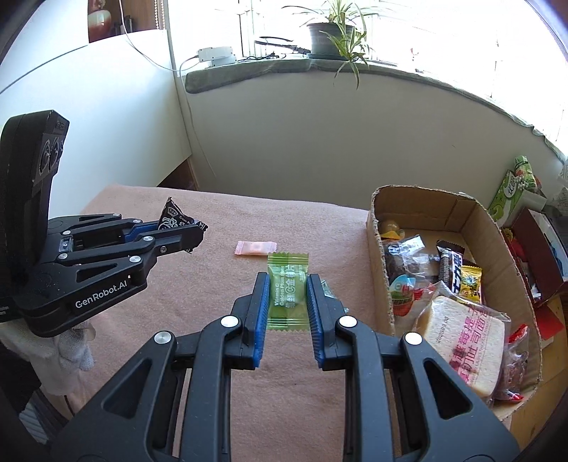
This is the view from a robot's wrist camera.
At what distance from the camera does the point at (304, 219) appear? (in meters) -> 0.289 m
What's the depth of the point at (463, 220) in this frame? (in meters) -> 0.232 m
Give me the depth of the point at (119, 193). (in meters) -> 0.382 m
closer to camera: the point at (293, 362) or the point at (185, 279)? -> the point at (293, 362)
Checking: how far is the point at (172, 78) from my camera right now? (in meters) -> 0.556 m
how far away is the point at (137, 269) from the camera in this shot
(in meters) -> 0.095 m
